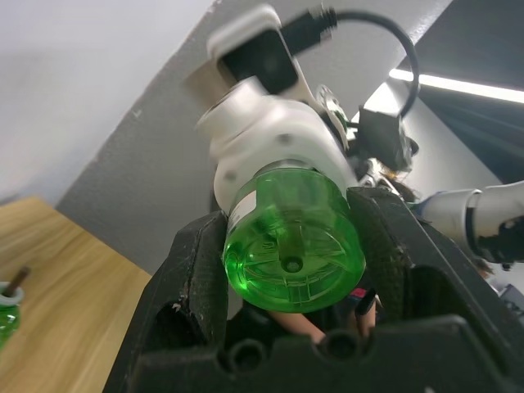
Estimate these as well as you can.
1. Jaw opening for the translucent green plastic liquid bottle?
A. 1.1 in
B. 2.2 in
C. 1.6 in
C.
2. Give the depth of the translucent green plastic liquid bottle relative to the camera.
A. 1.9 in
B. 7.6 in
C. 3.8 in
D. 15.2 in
C.
